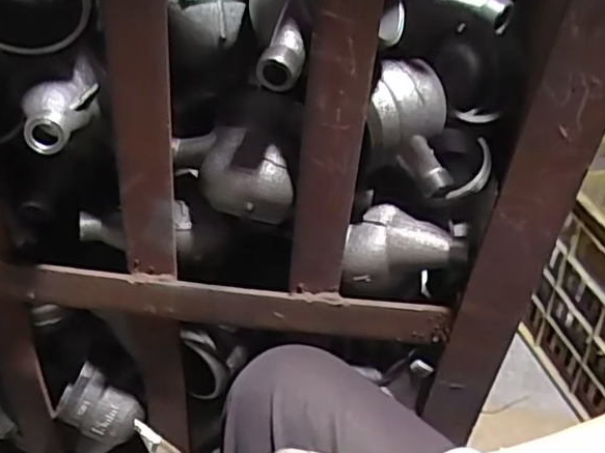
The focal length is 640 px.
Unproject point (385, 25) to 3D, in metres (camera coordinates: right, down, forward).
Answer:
(0.056, -0.137, 0.442)

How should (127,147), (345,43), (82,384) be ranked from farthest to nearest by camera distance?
1. (82,384)
2. (127,147)
3. (345,43)

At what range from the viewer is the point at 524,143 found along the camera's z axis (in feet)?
1.35

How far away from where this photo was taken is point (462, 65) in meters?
0.57

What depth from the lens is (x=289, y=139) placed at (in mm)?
448

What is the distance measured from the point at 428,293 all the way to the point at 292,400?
161 mm

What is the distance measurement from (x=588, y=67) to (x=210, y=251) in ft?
0.97

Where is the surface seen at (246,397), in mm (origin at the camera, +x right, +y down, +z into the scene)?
(-44, 135, 494)

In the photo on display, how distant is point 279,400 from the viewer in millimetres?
463

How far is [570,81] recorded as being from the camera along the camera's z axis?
0.38m

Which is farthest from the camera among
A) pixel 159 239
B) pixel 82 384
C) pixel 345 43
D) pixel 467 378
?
pixel 82 384

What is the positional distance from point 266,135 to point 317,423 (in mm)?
208

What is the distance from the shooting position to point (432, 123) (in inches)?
18.80

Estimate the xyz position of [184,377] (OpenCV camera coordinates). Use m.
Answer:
(-0.111, 0.143, 0.590)

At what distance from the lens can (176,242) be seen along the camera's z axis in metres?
0.49

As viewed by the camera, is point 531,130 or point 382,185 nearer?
point 531,130

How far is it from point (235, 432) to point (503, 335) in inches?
8.87

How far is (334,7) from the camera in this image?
37.6cm

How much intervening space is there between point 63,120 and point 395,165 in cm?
24.0

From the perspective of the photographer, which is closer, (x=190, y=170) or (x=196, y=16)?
(x=196, y=16)

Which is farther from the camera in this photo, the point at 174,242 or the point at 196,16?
the point at 174,242

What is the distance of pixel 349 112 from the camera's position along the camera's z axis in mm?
416

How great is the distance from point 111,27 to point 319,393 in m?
0.29
